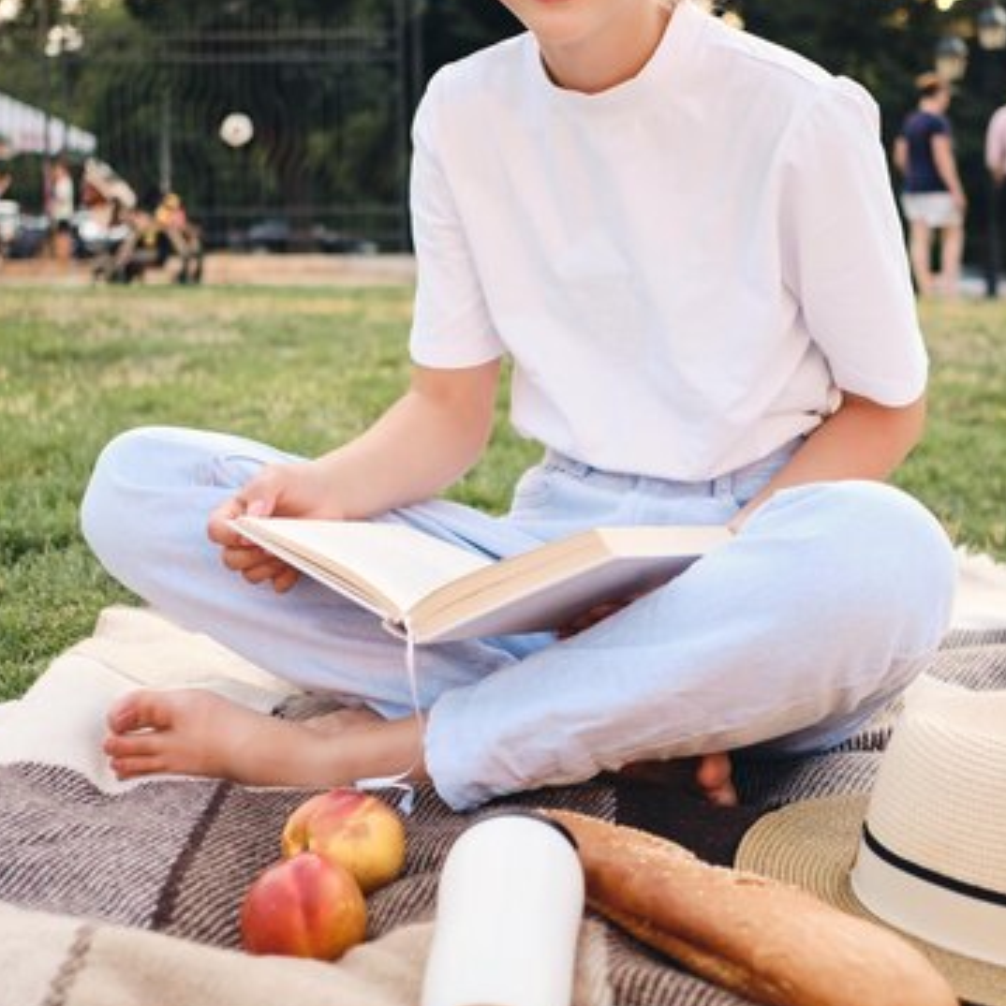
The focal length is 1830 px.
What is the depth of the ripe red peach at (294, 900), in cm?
170.7
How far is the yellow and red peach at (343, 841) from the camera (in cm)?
193.0
